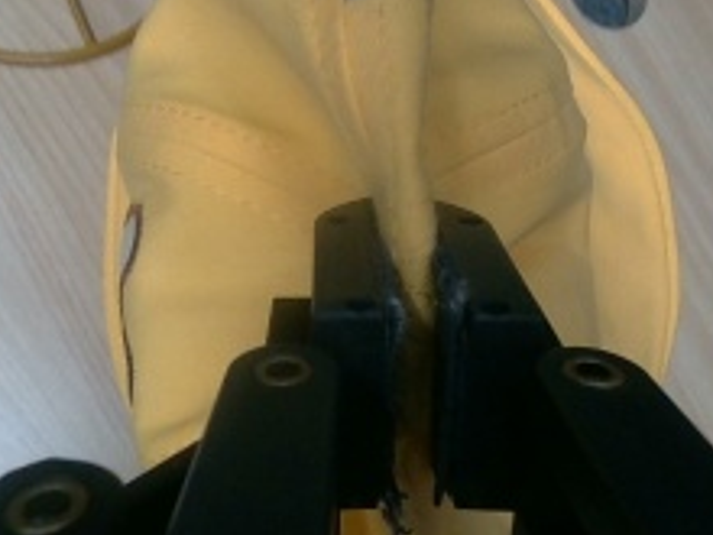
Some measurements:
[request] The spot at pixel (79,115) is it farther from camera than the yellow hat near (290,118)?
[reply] Yes.
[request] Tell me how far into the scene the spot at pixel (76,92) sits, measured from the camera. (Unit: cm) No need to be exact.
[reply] 32 cm.
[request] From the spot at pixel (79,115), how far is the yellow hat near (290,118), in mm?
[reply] 232 mm.
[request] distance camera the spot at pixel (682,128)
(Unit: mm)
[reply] 398 mm.
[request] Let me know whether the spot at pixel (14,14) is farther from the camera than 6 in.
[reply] Yes.
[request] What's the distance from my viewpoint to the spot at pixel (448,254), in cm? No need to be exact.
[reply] 9 cm.
